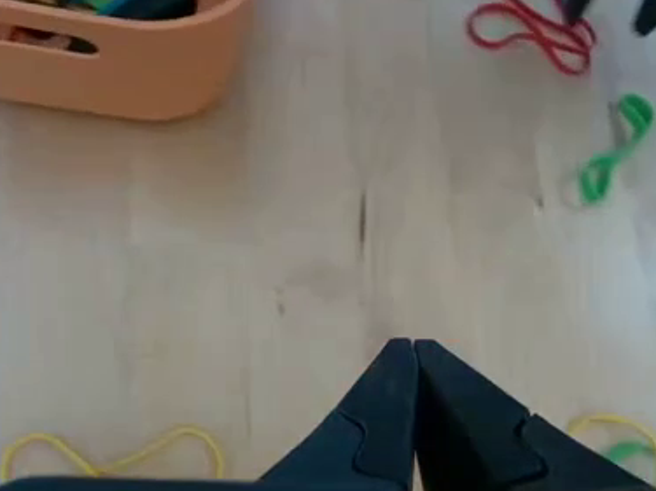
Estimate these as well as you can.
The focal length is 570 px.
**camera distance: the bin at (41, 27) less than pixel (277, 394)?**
yes

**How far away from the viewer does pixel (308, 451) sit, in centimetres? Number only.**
6.3

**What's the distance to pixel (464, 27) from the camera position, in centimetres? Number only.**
29.5

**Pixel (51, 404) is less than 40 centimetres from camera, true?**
yes

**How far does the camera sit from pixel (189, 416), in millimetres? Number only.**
212

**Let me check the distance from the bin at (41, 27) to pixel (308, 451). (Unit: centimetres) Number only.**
17.0

